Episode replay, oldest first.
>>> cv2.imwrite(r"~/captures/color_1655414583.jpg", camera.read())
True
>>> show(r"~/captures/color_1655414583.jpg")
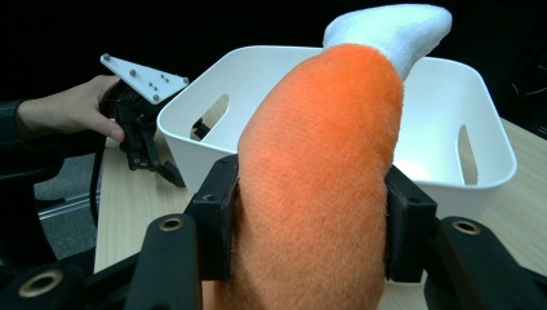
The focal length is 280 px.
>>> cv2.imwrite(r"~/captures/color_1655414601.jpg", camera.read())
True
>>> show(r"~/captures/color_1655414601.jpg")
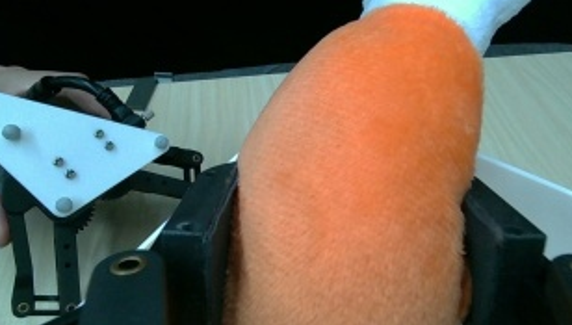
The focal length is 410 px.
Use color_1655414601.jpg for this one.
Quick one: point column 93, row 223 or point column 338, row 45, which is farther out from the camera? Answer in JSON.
{"result": "point column 93, row 223"}
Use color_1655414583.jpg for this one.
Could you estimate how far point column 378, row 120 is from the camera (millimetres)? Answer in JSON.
{"result_mm": 81}
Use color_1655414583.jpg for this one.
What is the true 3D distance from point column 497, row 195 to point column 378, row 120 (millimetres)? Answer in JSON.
{"result_mm": 347}
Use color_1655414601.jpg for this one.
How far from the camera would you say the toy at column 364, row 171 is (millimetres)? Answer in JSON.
{"result_mm": 74}
